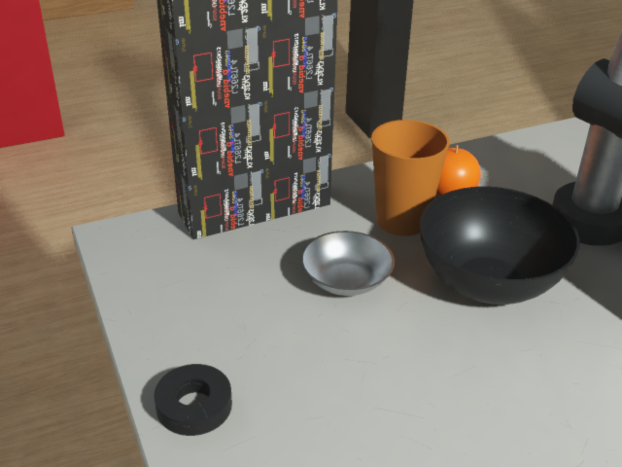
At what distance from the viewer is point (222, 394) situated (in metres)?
0.744

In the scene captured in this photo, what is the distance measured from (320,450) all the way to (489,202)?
374mm

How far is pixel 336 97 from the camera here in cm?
311.9

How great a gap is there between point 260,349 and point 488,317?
0.243 m

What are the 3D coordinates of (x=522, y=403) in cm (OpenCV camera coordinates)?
(19.9, 15.9, 76.7)

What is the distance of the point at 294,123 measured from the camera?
926 millimetres

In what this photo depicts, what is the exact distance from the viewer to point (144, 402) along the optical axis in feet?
2.494

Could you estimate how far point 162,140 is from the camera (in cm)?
284.4

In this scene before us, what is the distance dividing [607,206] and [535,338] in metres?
0.211

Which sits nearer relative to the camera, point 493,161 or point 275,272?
point 275,272

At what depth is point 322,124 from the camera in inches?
37.14

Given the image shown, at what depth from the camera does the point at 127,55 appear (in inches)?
133.20

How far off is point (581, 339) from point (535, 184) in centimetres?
28.7

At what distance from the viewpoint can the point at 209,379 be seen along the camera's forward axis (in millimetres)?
758

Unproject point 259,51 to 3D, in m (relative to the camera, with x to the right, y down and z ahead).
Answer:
(-0.053, -0.191, 0.855)

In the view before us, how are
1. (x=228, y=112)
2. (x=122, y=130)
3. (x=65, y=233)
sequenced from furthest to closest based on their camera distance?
(x=122, y=130) > (x=65, y=233) > (x=228, y=112)

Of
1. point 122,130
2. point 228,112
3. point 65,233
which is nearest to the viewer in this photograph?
point 228,112

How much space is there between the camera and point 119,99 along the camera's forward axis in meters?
3.078

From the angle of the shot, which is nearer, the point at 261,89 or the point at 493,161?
the point at 261,89

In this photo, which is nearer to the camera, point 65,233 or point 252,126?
point 252,126

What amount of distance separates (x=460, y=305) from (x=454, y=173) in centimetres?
18.9

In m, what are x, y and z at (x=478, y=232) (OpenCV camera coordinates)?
(0.194, -0.002, 0.946)

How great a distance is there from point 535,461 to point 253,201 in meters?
0.434
